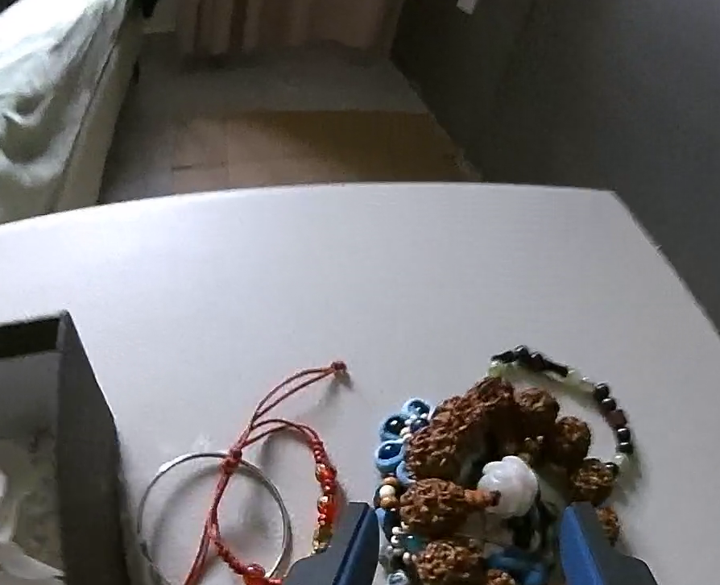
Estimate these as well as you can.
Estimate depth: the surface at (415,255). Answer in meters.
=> 0.240 meters
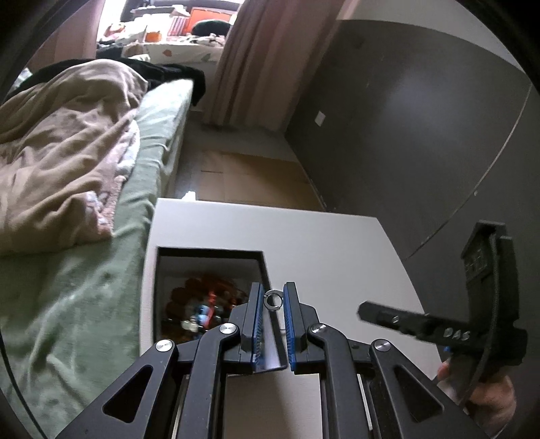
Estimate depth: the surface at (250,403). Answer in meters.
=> 0.151 meters
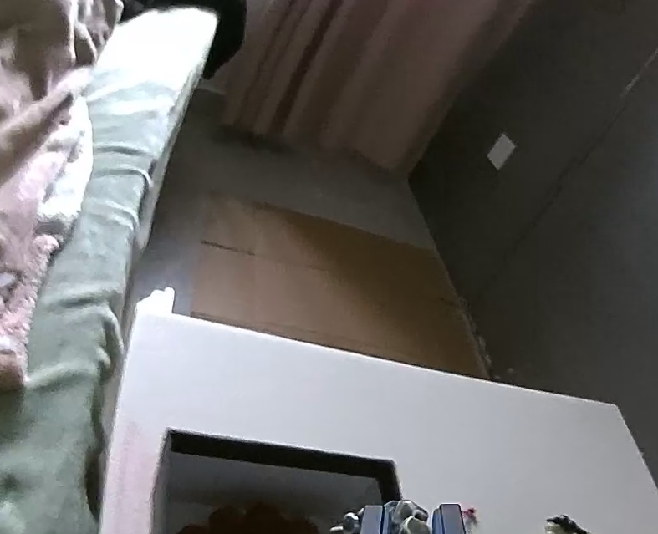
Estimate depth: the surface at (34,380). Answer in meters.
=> 0.243 meters
